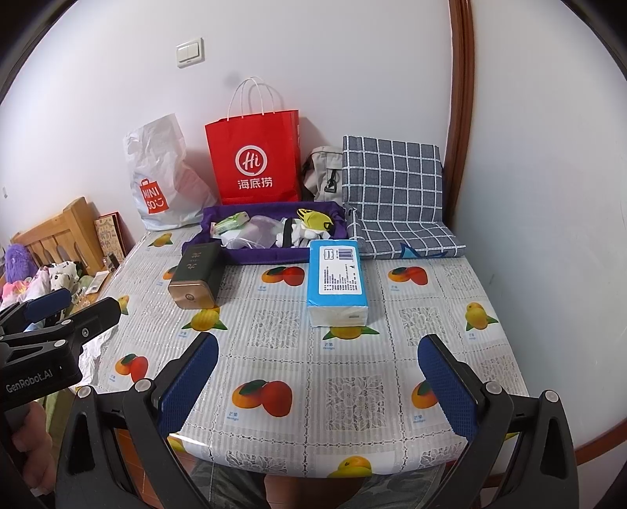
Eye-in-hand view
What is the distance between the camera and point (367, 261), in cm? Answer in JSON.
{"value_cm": 49.2}
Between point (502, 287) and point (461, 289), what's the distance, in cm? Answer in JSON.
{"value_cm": 20.2}
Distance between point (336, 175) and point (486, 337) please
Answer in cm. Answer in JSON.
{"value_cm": 51.3}
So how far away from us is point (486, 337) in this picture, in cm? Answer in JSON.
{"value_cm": 33.8}
